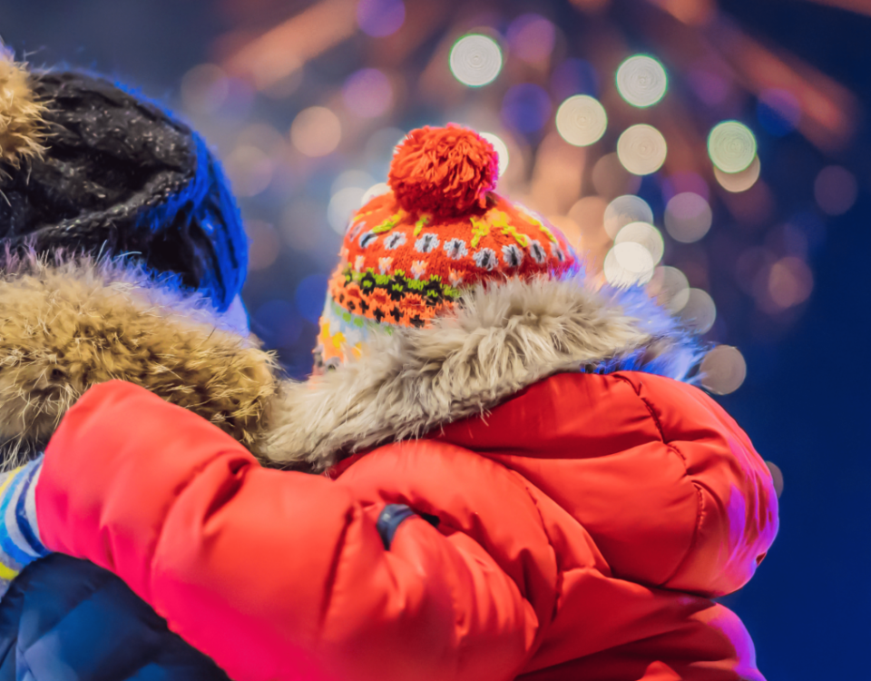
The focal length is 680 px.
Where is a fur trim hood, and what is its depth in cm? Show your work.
Position in the image: (474, 364)
Endpoints: (271, 426), (663, 310)
Apparent size = √((663 − 271)² + (426 − 310)²) = 409 px
Physical size ≈ 26.6 cm
Depth = focal length × physical size / apparent size = 680 × 26.6 / 409 = 44.2 cm
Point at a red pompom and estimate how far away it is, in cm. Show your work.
Position in the image: (444, 171)
Endpoints: (387, 178), (498, 163)
Apparent size = √((498 − 387)² + (178 − 163)²) = 112 px
Physical size ≈ 8.4 cm
Depth = focal length × physical size / apparent size = 680 × 8.4 / 112 = 51.0 cm
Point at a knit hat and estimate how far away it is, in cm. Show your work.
Position in the image: (431, 241)
Endpoints: (315, 350), (494, 192)
Apparent size = √((494 − 315)² + (350 − 192)²) = 239 px
Physical size ≈ 17.7 cm
Depth = focal length × physical size / apparent size = 680 × 17.7 / 239 = 50.4 cm
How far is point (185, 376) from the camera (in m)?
0.428
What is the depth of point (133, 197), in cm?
49.1
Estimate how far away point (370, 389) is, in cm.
44.5
